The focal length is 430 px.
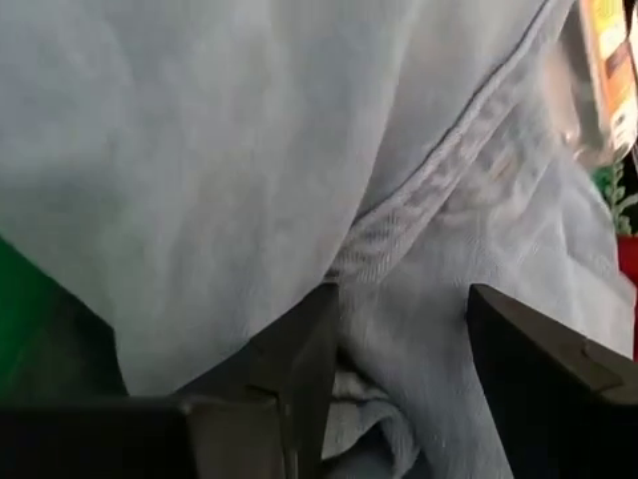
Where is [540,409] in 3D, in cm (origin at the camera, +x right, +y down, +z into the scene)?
(3.7, 2.8, 6.8)

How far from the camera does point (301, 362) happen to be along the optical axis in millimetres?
70

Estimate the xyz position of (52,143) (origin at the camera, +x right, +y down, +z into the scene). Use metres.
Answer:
(-0.048, -0.017, 0.082)

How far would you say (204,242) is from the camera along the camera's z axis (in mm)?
94

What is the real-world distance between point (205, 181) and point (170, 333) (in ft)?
0.11

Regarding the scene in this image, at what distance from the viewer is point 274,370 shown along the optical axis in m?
0.07

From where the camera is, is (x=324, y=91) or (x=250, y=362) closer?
(x=250, y=362)

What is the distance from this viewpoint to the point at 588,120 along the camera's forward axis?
0.909ft

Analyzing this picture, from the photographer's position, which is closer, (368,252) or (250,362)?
(250,362)

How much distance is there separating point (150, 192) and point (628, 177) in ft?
1.53

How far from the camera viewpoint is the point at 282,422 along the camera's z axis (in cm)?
6.1

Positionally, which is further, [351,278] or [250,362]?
[351,278]

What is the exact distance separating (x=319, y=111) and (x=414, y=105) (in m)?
0.03

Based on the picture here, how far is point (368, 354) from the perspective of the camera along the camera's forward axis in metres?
0.11

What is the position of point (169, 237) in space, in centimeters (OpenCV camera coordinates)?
(-3.0, 0.0, 9.0)

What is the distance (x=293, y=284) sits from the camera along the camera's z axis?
101 millimetres

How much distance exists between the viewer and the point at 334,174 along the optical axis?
101mm

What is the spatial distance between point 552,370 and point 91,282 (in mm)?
87

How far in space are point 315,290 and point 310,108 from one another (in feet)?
0.14

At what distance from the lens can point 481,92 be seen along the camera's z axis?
0.397 ft

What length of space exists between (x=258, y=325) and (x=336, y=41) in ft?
0.22
